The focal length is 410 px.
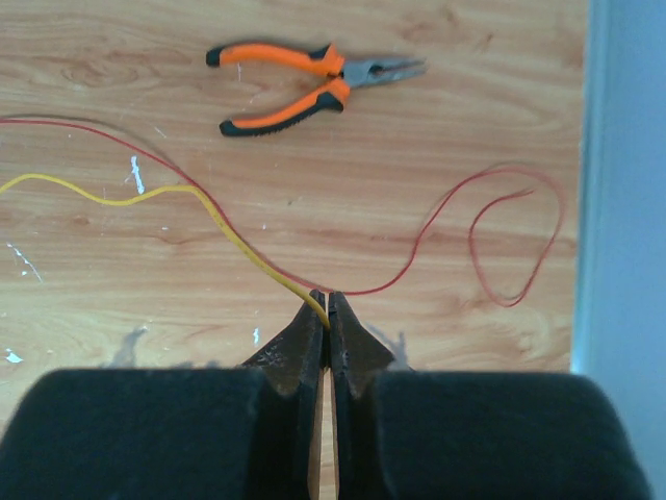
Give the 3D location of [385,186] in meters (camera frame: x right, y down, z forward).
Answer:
(0.044, -0.048, 0.324)

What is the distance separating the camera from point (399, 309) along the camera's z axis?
0.331 meters

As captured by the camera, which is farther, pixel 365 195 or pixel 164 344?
pixel 365 195

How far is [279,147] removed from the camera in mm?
302

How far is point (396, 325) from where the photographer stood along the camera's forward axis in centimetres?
33.1

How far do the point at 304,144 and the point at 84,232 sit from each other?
166 mm

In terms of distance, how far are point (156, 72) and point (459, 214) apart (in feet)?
0.839

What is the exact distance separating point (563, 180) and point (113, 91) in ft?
1.230

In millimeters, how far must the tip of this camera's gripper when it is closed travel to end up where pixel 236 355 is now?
175

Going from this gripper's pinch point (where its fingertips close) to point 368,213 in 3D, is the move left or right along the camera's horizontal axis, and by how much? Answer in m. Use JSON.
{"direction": "right", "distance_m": 0.037}

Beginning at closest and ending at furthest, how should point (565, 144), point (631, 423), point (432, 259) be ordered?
point (432, 259)
point (565, 144)
point (631, 423)

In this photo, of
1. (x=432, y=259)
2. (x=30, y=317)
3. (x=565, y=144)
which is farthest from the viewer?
(x=565, y=144)

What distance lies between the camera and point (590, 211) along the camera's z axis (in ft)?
1.256

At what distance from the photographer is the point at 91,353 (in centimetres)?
27.6

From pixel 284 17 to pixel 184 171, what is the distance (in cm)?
13.7

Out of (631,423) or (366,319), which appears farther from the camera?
(631,423)

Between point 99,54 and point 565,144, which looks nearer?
point 99,54

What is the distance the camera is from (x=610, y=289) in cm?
41.6

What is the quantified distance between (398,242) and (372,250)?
23 mm

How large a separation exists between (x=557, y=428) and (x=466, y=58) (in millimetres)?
364

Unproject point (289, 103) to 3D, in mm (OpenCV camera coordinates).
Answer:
(-30, -108, 303)

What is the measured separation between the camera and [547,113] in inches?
14.14

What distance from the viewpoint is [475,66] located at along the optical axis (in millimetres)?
340

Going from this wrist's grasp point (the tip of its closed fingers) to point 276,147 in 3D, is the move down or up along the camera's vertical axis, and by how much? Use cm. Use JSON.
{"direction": "up", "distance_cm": 9.4}

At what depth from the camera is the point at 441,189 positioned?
1.103 ft

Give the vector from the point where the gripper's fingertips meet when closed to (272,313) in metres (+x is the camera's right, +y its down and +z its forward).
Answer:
(-0.037, 0.030, 0.157)

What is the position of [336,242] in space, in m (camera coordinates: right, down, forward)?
(0.005, -0.004, 0.316)
